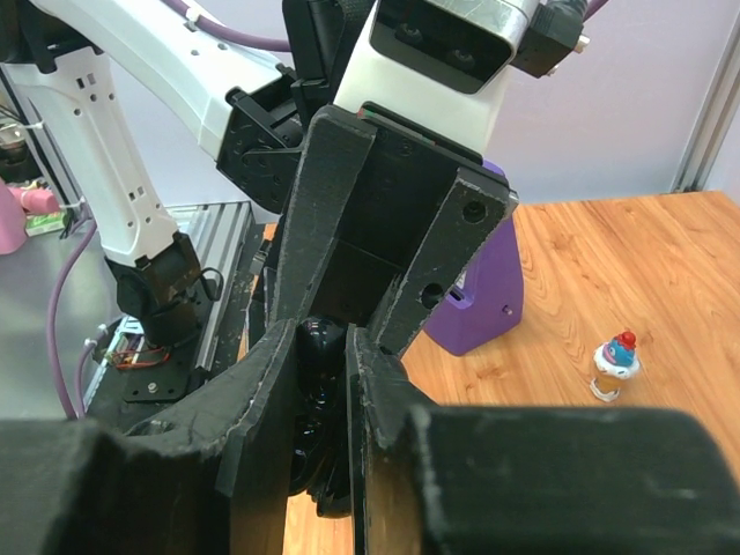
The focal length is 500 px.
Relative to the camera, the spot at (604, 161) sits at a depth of 818mm.
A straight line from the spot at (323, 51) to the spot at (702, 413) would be 491mm long.
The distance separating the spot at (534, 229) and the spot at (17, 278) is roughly 775mm.
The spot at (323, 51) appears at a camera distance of 242mm.
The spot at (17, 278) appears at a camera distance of 714mm.
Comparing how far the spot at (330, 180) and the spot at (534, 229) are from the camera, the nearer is the spot at (330, 180).
